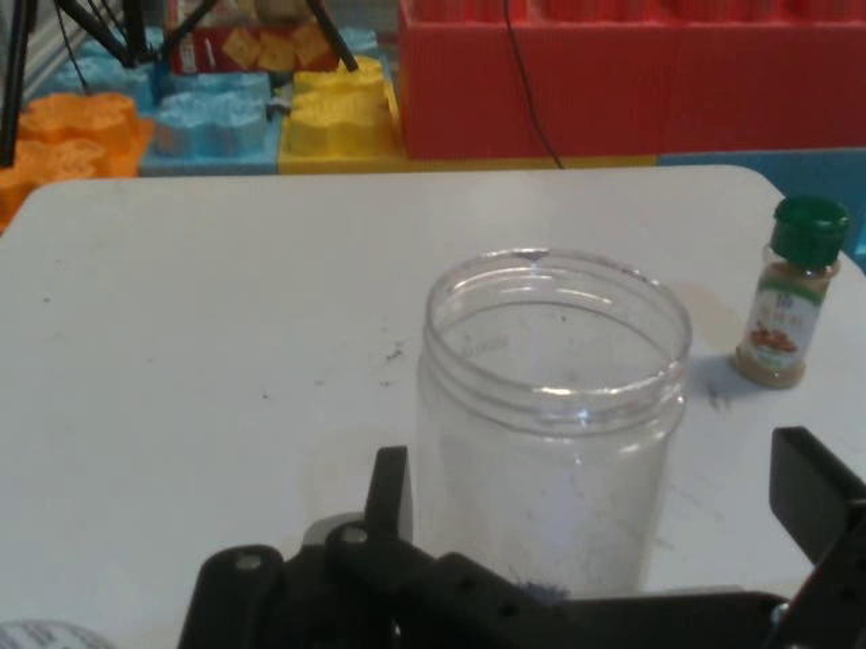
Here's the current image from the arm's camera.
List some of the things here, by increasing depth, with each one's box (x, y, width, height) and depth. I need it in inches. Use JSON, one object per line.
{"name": "spice bottle", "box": [733, 197, 117, 191], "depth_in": 15.8}
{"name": "orange plastic block", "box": [0, 93, 153, 141], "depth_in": 34.0}
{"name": "blue plastic block", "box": [139, 91, 142, 85], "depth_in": 35.2}
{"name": "red plastic block", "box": [399, 0, 467, 160], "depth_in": 35.4}
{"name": "blue plastic block", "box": [45, 57, 109, 58], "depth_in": 39.2}
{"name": "blue plastic block", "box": [659, 149, 207, 121], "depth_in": 39.5}
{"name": "blue plastic block", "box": [168, 73, 103, 30], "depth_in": 40.0}
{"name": "red snack box", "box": [168, 0, 170, 74], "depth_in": 40.2}
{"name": "blue plastic block", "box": [340, 27, 40, 30], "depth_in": 46.2}

